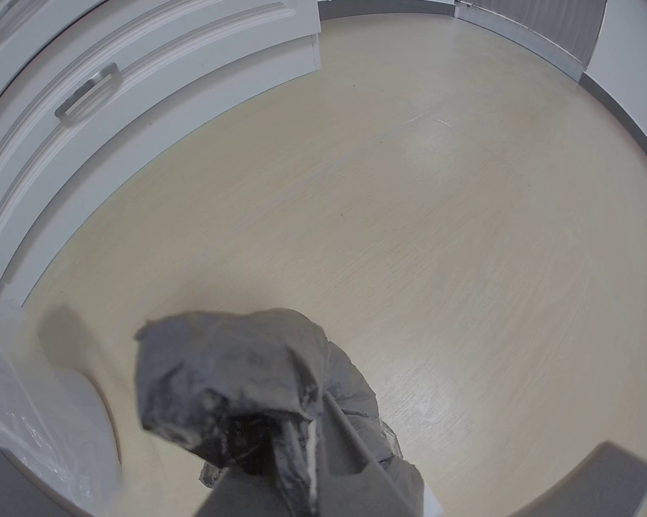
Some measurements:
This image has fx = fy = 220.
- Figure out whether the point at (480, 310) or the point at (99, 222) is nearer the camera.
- The point at (480, 310).
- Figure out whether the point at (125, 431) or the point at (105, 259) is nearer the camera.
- The point at (125, 431).
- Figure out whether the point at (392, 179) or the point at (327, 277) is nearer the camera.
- The point at (327, 277).
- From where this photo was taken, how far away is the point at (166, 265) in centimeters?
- 21.5cm.
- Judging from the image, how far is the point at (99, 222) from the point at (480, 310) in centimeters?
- 54.1cm.
